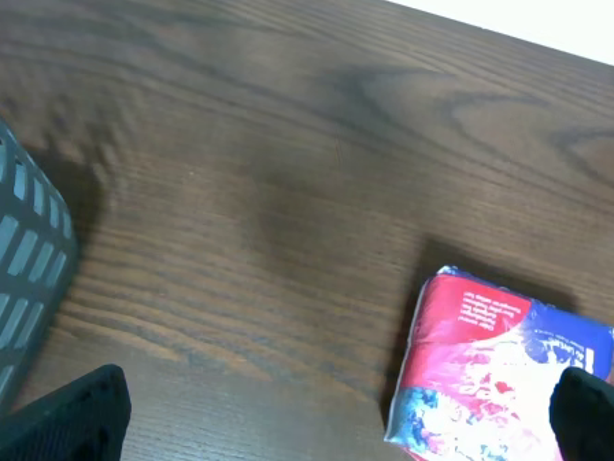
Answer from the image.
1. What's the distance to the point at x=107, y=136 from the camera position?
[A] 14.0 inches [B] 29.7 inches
[A]
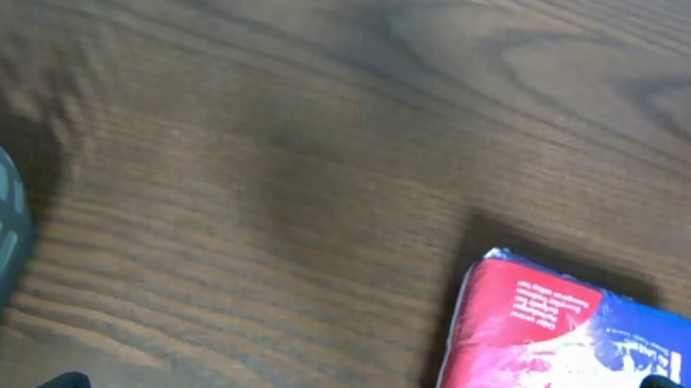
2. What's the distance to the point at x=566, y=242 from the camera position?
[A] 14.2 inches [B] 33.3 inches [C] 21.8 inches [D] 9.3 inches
[A]
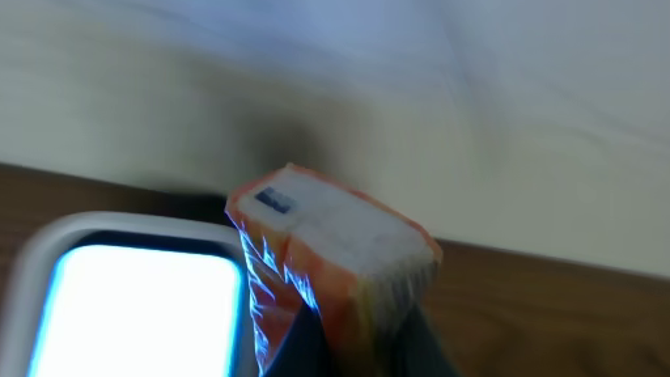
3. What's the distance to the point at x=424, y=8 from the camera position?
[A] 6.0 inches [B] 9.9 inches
[A]
